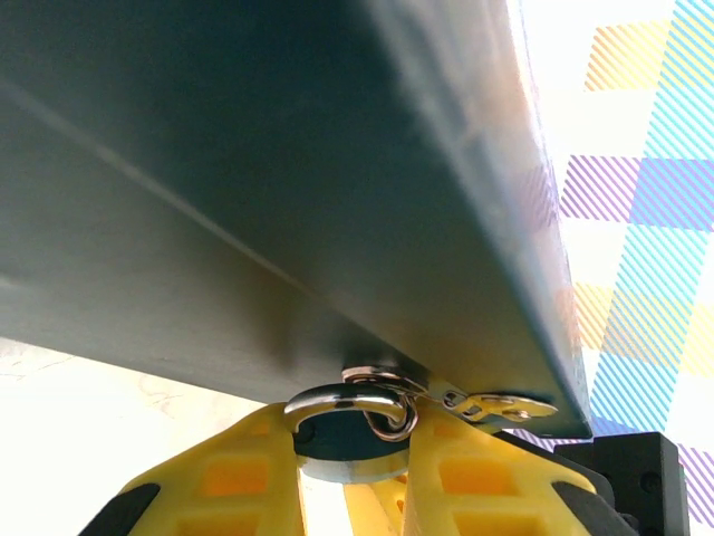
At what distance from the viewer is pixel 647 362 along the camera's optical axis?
0.56 m

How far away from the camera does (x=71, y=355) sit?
0.379ft

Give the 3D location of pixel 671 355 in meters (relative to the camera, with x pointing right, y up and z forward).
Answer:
(0.404, -0.109, 0.546)

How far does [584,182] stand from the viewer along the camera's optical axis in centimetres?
60.7

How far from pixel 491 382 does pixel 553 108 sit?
17.71 inches

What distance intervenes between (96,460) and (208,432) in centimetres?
3.9

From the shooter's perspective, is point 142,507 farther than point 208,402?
No

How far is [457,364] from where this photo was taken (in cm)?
7.1

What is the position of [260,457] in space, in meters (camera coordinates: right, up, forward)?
(-0.015, -0.030, 0.071)

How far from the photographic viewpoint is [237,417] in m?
0.17

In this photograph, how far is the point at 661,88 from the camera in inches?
22.01

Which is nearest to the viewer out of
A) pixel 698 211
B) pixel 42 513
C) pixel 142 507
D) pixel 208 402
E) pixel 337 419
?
pixel 142 507

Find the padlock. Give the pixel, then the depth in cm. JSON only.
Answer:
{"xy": [335, 463], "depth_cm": 6.8}

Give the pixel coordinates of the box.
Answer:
(279, 166)

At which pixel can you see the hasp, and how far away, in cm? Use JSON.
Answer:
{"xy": [495, 404], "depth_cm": 8.7}

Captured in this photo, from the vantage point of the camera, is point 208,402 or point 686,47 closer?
point 208,402

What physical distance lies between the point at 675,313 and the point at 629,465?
0.52 metres

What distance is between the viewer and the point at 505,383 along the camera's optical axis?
0.08 metres

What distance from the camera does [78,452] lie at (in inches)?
4.78

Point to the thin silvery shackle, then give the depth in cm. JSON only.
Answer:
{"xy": [324, 393], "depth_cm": 7.6}

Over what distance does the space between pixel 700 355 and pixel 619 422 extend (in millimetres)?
129
